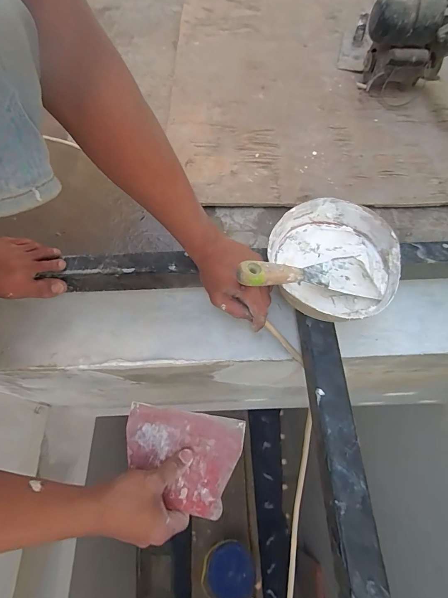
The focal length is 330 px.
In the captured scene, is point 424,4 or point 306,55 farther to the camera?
point 306,55

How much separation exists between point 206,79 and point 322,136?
418 mm

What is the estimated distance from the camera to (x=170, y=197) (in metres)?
0.356

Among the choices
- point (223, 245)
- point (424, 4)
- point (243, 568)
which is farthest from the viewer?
point (243, 568)

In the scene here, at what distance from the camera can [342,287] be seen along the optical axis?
43.5 centimetres

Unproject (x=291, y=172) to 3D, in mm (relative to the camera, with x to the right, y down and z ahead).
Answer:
(172, -336, 802)

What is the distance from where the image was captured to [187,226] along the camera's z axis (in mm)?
394

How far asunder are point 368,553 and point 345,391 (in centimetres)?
15.1

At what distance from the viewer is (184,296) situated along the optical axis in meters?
0.551

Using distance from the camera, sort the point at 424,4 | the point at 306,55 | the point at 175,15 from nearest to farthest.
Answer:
the point at 424,4 < the point at 306,55 < the point at 175,15

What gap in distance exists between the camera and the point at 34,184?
0.770 feet

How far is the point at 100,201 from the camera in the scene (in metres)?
0.771

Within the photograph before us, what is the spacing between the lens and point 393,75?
86.3 centimetres

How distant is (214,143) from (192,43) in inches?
19.91

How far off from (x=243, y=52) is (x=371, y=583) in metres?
1.295

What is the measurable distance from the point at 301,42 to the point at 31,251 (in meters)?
1.129

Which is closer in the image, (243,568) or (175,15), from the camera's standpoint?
(175,15)

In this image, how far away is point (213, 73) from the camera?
3.130ft

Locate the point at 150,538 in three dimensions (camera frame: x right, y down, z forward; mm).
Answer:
(-90, 278, 430)

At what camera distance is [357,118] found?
879mm

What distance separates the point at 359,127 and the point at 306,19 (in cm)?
61.8

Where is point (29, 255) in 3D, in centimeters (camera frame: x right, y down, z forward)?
(-29.2, -7.2, 47.8)

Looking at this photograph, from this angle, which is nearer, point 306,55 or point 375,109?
point 375,109
